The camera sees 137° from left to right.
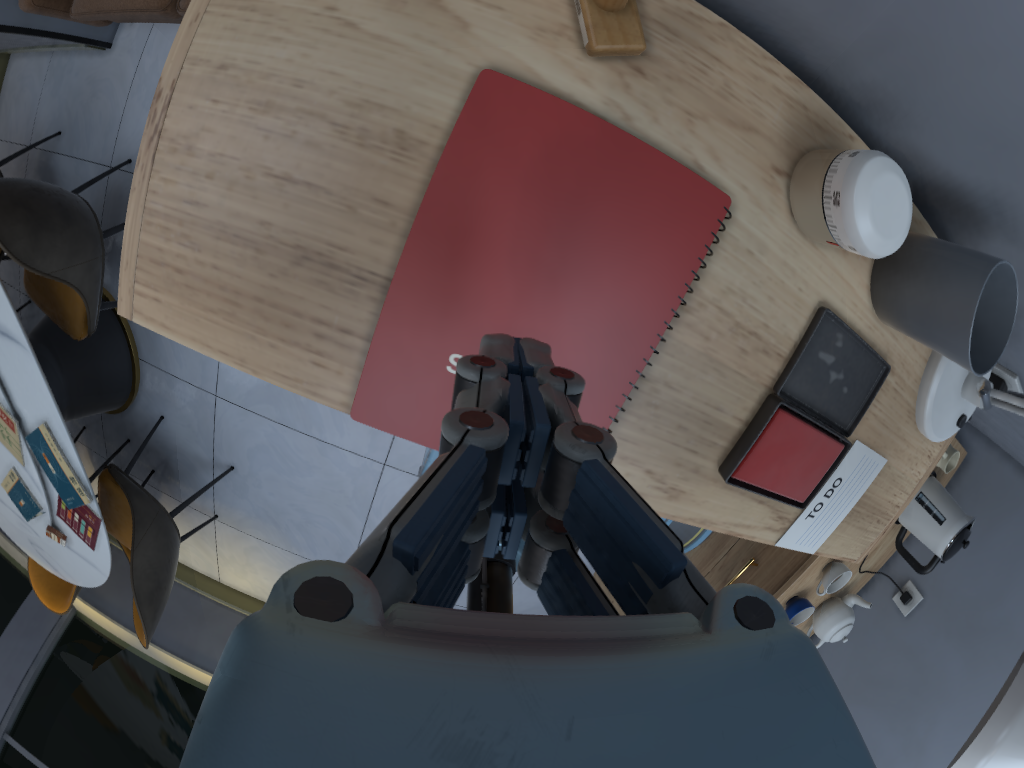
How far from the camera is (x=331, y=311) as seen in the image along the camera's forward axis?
9.09 inches

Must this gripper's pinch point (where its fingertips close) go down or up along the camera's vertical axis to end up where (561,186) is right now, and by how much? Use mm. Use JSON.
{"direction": "up", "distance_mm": 109}

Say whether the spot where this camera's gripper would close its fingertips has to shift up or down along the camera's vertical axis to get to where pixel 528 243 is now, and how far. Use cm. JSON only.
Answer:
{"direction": "up", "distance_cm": 8.2}

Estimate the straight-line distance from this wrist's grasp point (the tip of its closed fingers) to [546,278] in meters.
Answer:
0.097

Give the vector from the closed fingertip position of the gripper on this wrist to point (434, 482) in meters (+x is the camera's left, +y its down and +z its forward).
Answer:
(0.012, 0.006, -0.075)

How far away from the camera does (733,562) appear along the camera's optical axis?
112.2cm

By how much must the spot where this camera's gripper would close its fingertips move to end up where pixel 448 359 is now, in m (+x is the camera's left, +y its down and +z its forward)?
(0.033, -0.025, 0.086)

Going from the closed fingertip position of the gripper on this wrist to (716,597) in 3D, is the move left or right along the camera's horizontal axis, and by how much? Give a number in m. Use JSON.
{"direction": "right", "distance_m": 0.034}

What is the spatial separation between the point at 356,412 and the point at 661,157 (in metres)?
0.223

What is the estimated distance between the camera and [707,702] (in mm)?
37

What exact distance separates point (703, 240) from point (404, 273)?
0.531ft

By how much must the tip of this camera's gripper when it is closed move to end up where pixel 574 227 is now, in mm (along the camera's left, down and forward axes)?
(-33, -91, 58)

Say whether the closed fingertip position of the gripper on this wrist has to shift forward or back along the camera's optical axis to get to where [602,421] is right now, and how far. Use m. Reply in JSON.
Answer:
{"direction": "forward", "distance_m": 0.107}

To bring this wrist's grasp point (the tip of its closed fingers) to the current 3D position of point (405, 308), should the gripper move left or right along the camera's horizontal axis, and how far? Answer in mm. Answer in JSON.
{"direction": "left", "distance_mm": 55}

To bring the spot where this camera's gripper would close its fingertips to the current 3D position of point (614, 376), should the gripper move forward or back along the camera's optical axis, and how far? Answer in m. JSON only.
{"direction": "forward", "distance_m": 0.095}

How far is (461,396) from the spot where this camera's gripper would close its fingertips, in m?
0.035

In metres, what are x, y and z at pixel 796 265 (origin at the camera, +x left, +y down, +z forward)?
(-0.184, -0.076, 0.228)

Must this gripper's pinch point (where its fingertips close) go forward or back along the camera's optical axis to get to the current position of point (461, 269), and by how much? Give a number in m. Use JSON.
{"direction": "forward", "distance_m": 0.065}

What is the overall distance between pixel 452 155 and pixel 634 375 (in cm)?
15.6

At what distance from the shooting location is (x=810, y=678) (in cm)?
3.9
